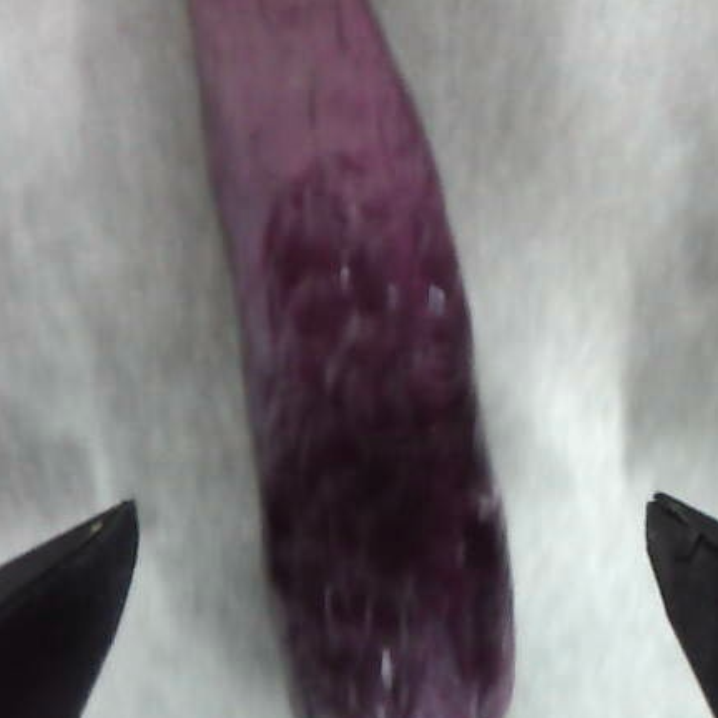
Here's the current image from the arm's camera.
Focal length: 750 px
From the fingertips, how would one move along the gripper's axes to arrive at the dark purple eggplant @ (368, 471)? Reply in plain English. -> 0.4 centimetres to the left, 1.8 centimetres up and 1.4 centimetres back, gripper frame.
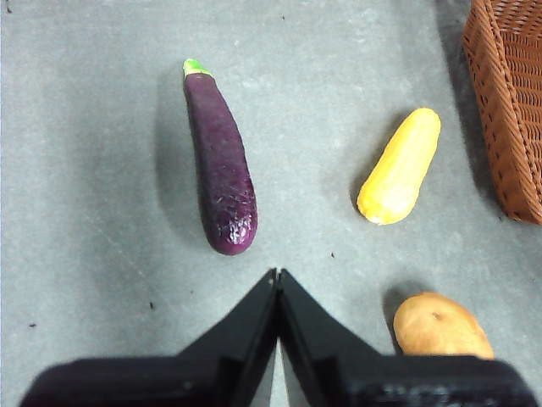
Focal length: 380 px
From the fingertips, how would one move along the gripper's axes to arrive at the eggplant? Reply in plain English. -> 4.1 centimetres to the left, 0.1 centimetres up and 16.2 centimetres forward, gripper frame.
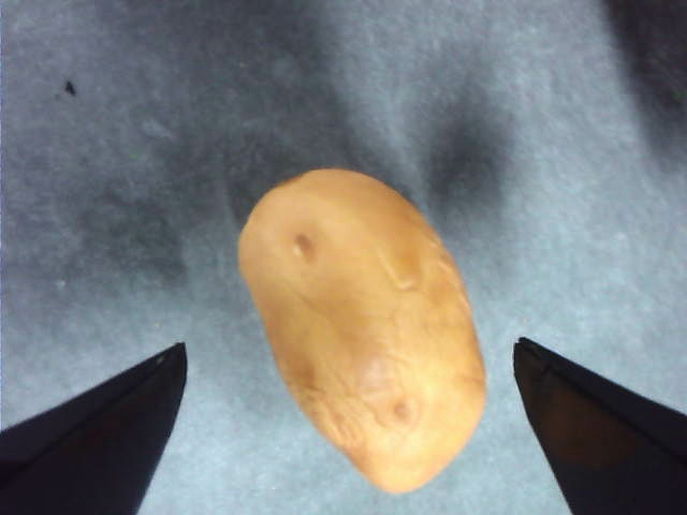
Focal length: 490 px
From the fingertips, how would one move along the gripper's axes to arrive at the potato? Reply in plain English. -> 0.3 centimetres to the right, 1.7 centimetres up and 1.3 centimetres back, gripper frame.
